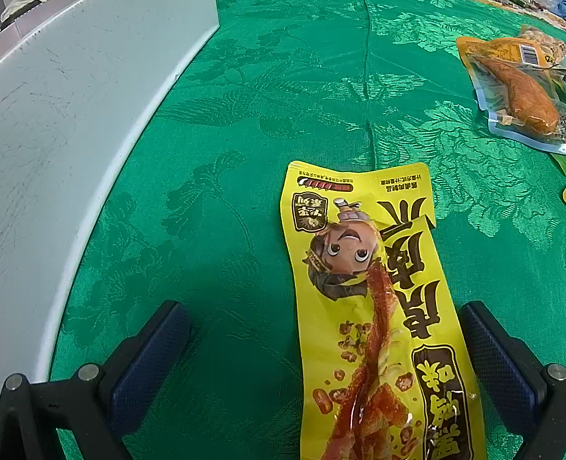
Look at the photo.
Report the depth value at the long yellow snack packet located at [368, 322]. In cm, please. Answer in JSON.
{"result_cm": 10.4}
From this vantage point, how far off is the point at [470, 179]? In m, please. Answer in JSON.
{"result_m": 0.140}
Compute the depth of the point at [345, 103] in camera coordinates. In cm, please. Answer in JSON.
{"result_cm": 18.1}
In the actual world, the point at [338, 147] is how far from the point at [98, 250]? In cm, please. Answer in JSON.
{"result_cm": 13.6}
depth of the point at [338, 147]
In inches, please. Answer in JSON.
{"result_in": 6.3}
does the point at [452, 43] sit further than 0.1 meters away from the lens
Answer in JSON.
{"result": true}
